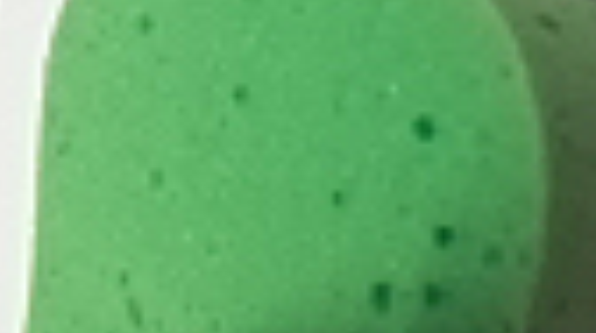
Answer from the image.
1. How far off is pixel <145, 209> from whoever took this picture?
11.3 centimetres
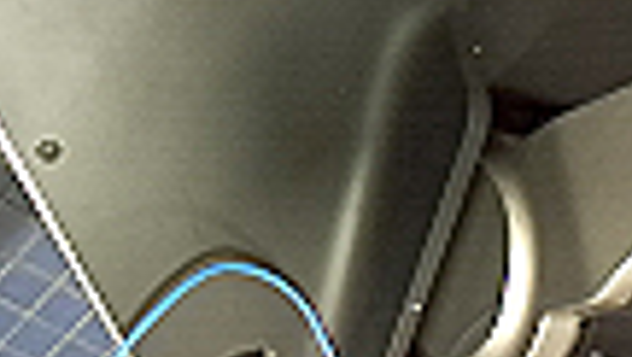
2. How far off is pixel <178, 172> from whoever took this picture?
24.6 centimetres
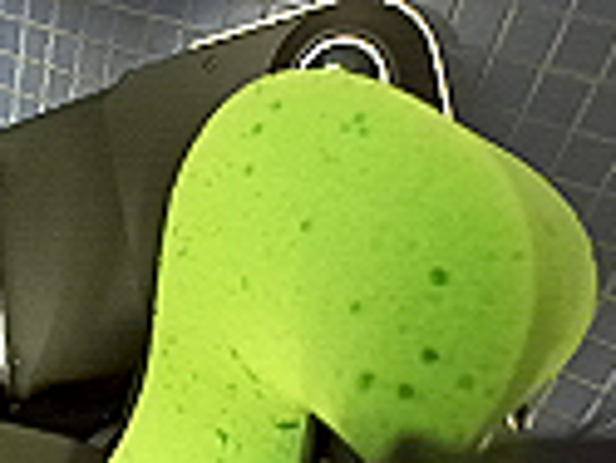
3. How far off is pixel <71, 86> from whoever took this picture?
62.7 centimetres
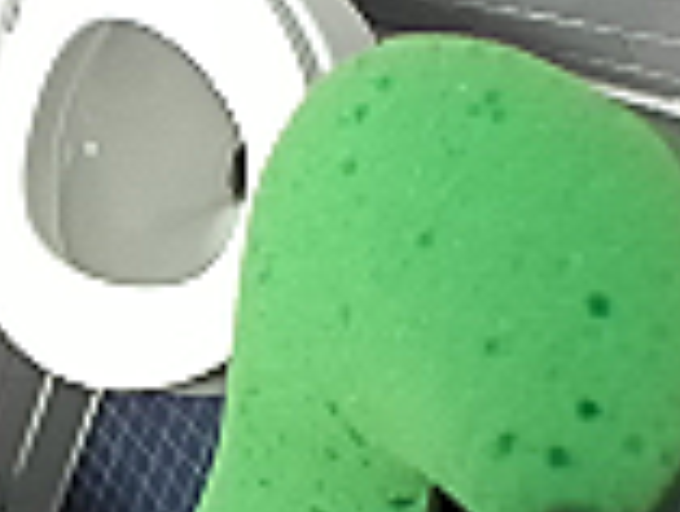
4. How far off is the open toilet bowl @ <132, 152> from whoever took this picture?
67.3 centimetres
